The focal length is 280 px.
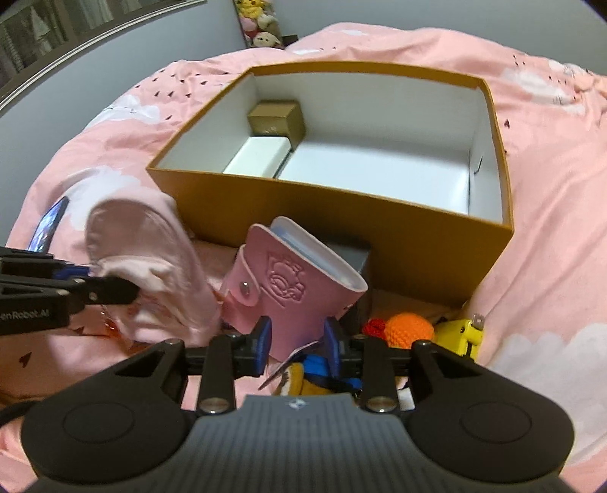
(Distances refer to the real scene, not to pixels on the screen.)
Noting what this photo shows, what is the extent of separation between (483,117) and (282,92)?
0.853ft

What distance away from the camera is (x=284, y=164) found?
0.36 metres

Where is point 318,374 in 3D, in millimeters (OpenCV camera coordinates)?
(11, 70, 158)

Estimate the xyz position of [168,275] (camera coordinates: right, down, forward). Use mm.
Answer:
(-83, 12, 167)

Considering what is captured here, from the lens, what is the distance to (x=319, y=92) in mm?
328

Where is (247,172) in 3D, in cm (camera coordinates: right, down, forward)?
(-6.2, -10.1, 33.0)

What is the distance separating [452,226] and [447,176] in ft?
0.63

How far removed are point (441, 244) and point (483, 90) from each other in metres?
0.21

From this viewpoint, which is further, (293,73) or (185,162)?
(293,73)

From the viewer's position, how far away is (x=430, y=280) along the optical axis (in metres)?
0.20

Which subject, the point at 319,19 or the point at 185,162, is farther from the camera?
the point at 319,19

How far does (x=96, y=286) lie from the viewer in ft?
0.48

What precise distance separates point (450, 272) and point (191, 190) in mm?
219

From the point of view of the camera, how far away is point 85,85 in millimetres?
859

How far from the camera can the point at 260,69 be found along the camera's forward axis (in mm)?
323

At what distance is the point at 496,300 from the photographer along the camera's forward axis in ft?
0.59

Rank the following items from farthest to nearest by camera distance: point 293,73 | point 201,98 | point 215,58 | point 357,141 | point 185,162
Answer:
point 215,58 → point 201,98 → point 357,141 → point 293,73 → point 185,162

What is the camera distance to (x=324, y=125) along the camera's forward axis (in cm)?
37.1

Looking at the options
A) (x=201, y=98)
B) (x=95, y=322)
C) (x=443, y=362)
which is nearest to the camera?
(x=443, y=362)

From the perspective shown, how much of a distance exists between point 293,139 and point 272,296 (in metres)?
0.27

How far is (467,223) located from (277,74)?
0.31 metres

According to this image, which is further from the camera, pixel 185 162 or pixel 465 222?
pixel 185 162

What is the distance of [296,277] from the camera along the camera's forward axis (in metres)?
0.15
